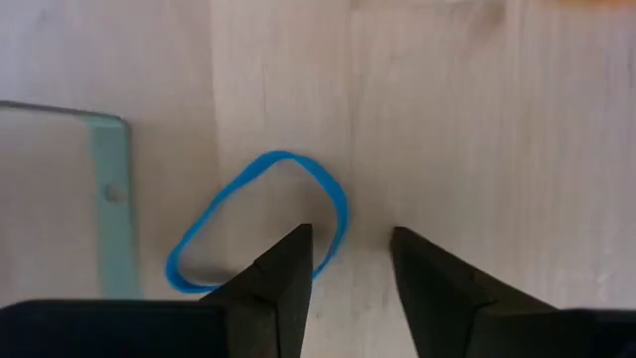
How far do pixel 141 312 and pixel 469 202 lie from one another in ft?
0.298

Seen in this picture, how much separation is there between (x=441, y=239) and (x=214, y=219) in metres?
0.075

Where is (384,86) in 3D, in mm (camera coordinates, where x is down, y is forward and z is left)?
(-29, 96, -19)

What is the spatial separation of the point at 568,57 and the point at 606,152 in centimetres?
2.9

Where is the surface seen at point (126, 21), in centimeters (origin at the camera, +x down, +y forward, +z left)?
(-5.1, 10.2, 6.2)

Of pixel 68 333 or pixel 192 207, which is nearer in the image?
pixel 68 333

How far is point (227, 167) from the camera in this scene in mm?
106

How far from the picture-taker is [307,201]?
105 mm

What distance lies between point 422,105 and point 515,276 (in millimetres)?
61

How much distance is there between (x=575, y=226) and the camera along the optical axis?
0.095 meters

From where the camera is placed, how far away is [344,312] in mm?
109

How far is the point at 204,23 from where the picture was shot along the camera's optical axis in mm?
99

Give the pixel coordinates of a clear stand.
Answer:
(60, 189)

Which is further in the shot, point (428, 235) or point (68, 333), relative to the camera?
point (428, 235)

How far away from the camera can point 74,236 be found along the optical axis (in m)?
0.117

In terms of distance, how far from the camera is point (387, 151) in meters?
0.099

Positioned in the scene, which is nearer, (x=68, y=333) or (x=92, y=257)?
(x=68, y=333)

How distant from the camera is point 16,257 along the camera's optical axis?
0.395 ft
